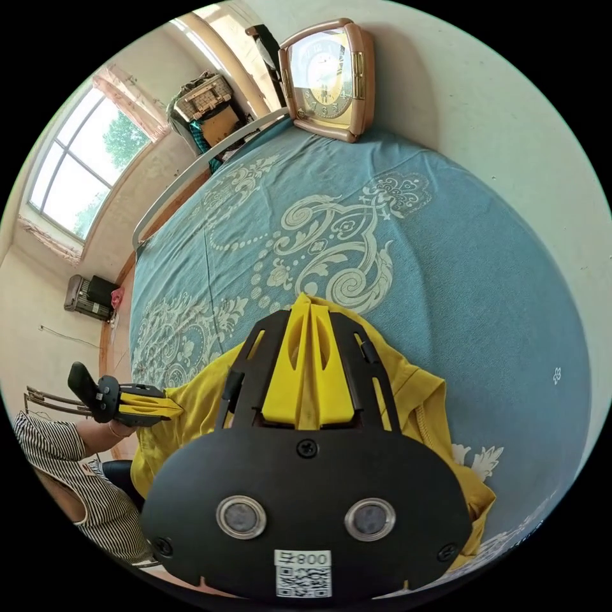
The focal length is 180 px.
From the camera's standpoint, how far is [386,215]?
0.264 m

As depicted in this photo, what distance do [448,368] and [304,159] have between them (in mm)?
574

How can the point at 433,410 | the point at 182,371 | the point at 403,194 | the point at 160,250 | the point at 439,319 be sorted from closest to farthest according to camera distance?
the point at 433,410
the point at 439,319
the point at 403,194
the point at 182,371
the point at 160,250

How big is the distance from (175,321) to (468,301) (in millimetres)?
585

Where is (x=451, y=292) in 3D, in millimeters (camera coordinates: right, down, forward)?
(196, -24, 198)

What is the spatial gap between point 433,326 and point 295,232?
280 millimetres

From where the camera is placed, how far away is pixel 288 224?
0.336 metres

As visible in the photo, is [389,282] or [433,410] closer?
[433,410]

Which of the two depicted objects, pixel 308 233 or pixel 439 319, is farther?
pixel 308 233

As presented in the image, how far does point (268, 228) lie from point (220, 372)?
29.4cm

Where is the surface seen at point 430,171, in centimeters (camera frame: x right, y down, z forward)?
(25.9, -29.4, 25.4)

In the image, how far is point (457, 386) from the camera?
0.541 ft

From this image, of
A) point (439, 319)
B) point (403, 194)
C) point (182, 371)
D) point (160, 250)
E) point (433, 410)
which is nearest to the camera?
point (433, 410)

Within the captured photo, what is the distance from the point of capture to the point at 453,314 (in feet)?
0.624

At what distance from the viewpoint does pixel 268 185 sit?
16.02 inches

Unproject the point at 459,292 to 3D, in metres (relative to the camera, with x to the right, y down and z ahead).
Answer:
(0.208, -0.024, 0.193)

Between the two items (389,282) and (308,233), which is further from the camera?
(308,233)

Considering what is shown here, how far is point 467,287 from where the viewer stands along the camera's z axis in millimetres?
189

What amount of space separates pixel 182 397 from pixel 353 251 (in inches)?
16.29

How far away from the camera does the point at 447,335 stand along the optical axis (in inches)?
7.37

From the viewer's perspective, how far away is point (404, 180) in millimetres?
271

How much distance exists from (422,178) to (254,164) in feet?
1.756

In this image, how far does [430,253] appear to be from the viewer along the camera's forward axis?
222mm
